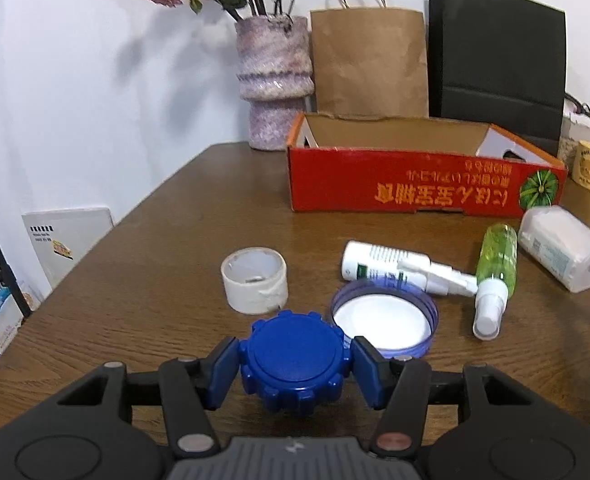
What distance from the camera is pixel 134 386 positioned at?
90 millimetres

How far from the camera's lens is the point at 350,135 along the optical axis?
1.732 ft

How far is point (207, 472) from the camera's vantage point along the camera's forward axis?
0.048 meters

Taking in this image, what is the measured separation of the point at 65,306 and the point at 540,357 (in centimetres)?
36.2

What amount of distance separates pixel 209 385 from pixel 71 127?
905 mm

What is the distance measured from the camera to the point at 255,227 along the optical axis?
335mm

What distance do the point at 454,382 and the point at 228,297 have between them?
16.5cm

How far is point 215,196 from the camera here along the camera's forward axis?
411mm

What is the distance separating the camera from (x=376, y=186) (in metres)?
0.334

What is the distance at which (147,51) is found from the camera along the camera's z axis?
2.008ft

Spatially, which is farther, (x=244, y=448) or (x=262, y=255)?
(x=262, y=255)

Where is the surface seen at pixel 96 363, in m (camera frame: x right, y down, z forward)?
(-0.131, 0.079, 0.185)

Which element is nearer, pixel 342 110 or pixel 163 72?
pixel 342 110

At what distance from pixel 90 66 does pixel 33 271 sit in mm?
820

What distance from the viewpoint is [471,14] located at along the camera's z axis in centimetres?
41.4

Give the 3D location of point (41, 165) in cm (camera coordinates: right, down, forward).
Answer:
(-75.2, -23.4, 78.1)

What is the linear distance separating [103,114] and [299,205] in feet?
2.117

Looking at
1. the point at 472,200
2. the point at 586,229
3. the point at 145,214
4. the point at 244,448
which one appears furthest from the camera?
the point at 145,214

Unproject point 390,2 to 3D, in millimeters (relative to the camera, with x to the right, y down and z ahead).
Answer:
(180, -458, 512)

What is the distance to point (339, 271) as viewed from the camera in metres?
0.263

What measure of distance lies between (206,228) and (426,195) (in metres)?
0.230

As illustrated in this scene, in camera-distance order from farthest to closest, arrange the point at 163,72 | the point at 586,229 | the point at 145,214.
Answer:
the point at 163,72 > the point at 145,214 > the point at 586,229
